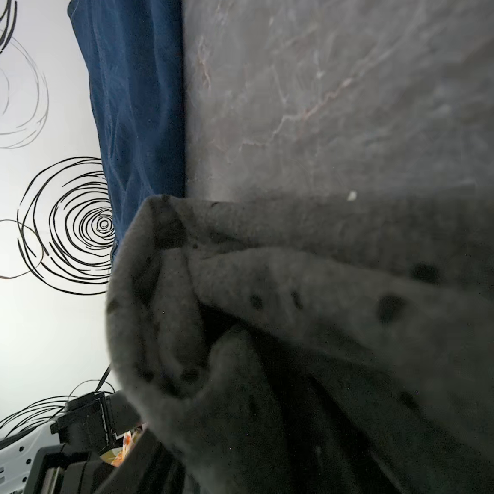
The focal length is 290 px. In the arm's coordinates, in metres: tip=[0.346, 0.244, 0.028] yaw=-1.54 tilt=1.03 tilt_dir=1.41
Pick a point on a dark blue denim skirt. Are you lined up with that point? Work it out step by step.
Dark blue denim skirt: pixel (137, 92)
Where the gripper would land if lowered vertically: (296, 376)
Error right in the picture ≈ -0.144 m
Error up in the picture ≈ 0.105 m
Picture right, in the arm's axes = (cos(yaw), sin(yaw)) = (cos(-1.54), sin(-1.54)) = (0.031, -1.000)
Picture up, in the arm's axes = (-sin(yaw), cos(yaw)) = (1.000, 0.031)
Move = error right * picture right + error up * picture up = -0.144 * (0.031, -1.000) + 0.105 * (1.000, 0.031) = (0.101, 0.147) m
Goal = tip + move = (0.346, 0.244) + (0.101, 0.147) = (0.447, 0.391) m
Distance to move = sqrt(0.101^2 + 0.147^2) = 0.178 m
Lined up (within 0.02 m)? 0.178 >= 0.02, so no
